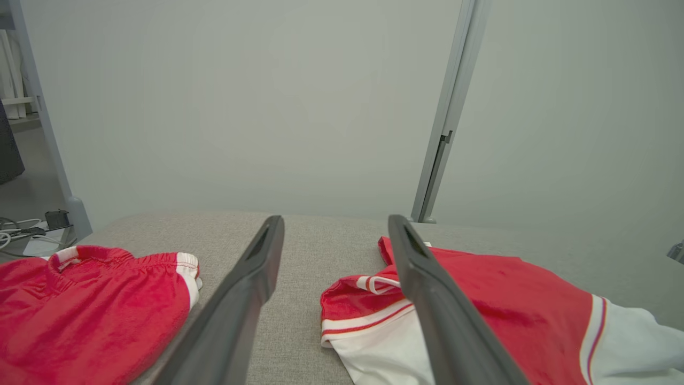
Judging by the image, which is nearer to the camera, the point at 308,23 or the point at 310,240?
the point at 310,240

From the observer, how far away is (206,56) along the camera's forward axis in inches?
23.08

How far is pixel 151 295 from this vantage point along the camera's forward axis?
22.0cm

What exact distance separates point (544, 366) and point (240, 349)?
250 mm

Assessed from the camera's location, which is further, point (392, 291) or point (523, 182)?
point (523, 182)

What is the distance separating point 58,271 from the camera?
0.280 metres

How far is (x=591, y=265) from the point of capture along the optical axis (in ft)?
1.323

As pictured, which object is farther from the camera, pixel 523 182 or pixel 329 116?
pixel 523 182

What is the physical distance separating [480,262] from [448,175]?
53.6cm

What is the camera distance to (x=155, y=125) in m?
0.639

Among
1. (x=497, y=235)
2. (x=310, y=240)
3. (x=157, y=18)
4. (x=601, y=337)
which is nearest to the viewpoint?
(x=601, y=337)

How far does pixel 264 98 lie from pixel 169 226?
1.255 feet

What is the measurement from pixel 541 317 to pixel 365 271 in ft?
0.587

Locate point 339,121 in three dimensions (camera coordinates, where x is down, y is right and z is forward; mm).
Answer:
(-207, -10, 670)

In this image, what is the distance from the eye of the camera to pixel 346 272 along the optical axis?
321 millimetres

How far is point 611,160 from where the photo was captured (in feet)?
2.483

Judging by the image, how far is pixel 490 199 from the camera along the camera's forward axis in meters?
0.797

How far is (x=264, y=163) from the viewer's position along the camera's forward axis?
69.9 cm

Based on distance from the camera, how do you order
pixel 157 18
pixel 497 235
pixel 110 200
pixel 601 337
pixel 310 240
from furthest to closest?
pixel 110 200 → pixel 157 18 → pixel 497 235 → pixel 310 240 → pixel 601 337

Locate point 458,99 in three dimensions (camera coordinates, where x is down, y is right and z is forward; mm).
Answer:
(-267, 300, 676)

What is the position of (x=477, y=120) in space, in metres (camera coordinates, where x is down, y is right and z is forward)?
(-0.220, 0.362, 0.699)

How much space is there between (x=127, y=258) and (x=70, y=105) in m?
0.626
